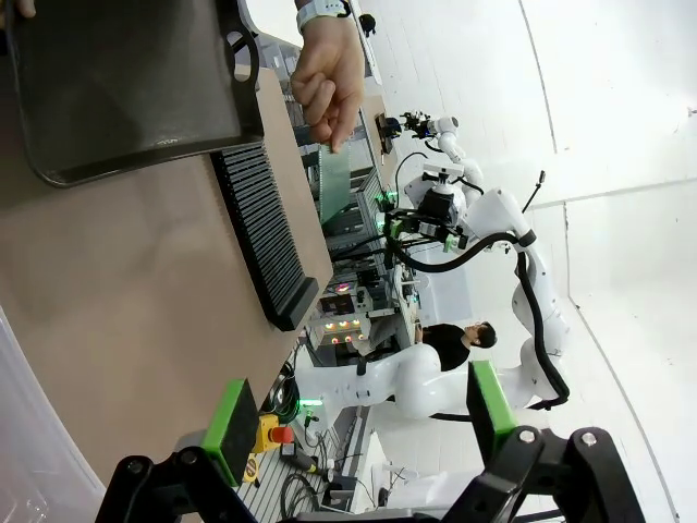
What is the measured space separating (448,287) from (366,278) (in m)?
0.607

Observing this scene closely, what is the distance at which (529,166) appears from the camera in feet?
13.425

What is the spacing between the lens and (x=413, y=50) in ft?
12.494

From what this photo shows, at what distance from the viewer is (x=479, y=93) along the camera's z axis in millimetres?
3866

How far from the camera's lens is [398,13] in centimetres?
364.4

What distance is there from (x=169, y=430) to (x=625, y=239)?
17.444ft

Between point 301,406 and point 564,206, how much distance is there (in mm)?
4331

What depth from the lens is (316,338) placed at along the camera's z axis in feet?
10.001

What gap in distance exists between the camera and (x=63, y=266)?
0.320m

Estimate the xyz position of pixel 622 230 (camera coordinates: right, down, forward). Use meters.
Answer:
(3.446, -0.464, 4.118)

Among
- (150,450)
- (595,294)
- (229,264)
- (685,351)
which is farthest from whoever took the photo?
(595,294)

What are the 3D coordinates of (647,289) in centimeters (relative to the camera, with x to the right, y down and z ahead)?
(392.5, 28.8, 412.9)

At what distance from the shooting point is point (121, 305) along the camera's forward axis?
1.282ft

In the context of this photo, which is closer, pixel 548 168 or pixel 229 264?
pixel 229 264

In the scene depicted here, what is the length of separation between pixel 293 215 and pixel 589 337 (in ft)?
13.732

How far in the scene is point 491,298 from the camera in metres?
4.810

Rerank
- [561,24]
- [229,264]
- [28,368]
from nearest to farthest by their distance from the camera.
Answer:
[28,368], [229,264], [561,24]

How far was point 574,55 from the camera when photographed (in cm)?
339.0

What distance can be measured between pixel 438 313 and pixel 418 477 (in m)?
1.605

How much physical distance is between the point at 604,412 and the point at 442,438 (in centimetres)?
155.6

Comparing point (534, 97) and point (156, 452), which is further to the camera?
point (534, 97)

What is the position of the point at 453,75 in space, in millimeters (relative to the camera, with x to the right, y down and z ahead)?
(1144, -2079, 3842)

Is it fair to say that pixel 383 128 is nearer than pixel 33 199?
No
